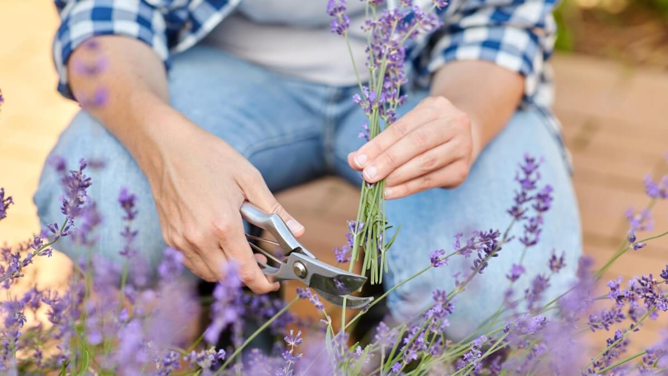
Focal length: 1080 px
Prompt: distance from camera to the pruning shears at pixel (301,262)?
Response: about 0.895m

